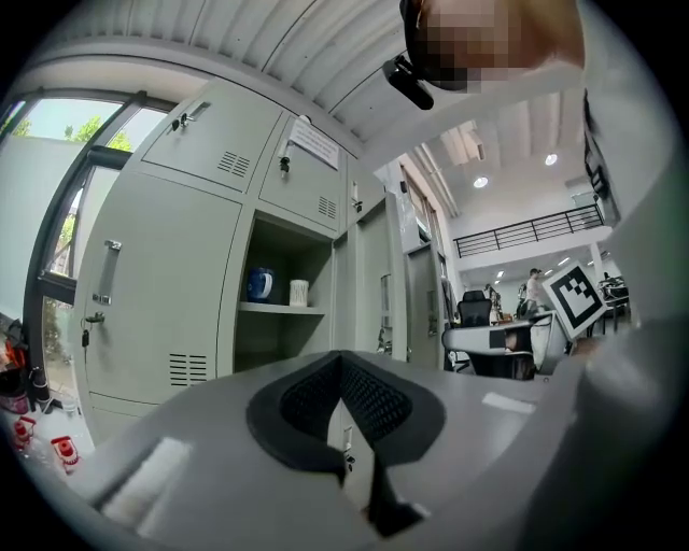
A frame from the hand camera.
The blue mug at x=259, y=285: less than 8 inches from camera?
No
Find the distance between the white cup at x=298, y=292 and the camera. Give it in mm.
448 millimetres
